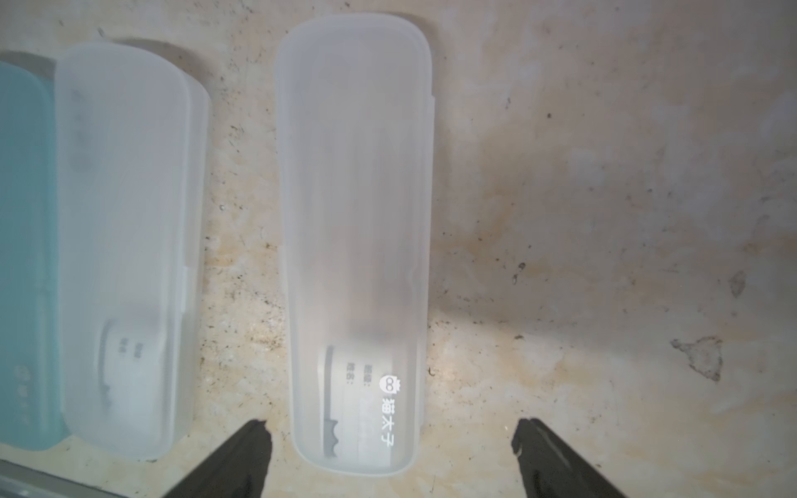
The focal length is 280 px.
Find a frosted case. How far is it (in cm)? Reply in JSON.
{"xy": [353, 73], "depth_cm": 13.8}
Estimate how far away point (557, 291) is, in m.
0.143
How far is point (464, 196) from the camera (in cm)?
14.1
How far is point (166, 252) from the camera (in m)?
0.154
